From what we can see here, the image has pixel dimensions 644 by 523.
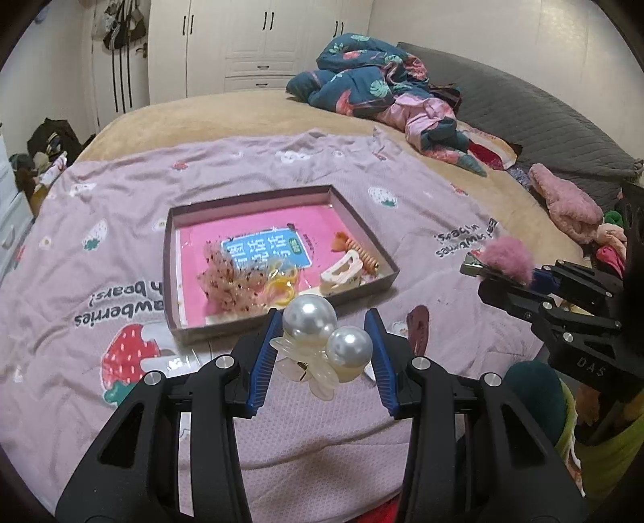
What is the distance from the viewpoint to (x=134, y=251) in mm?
307

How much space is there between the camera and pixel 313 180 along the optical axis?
523mm

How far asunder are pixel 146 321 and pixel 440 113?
1.092m

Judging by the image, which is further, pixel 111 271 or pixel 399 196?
pixel 399 196

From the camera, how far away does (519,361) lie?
0.887 feet

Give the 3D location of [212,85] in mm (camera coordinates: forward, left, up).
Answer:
(1872, 1091, 1711)

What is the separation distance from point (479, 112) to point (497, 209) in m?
1.115

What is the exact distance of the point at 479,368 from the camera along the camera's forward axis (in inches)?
10.36

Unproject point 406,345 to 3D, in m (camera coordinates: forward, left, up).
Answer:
(0.088, -0.033, -0.035)

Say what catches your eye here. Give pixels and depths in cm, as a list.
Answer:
- pearl hair clip (322, 341): 9.9 cm
- shallow pink-lined box (362, 225): 40.2 cm

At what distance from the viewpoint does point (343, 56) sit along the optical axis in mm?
1047

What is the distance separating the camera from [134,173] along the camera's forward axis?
17.62 inches

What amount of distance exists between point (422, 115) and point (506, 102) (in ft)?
2.780

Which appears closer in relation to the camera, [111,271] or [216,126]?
[111,271]

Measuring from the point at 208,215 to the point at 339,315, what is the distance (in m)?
0.272

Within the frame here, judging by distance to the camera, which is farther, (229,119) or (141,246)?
(229,119)

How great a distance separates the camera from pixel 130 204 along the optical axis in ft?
1.226

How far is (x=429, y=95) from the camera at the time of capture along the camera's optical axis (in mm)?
881
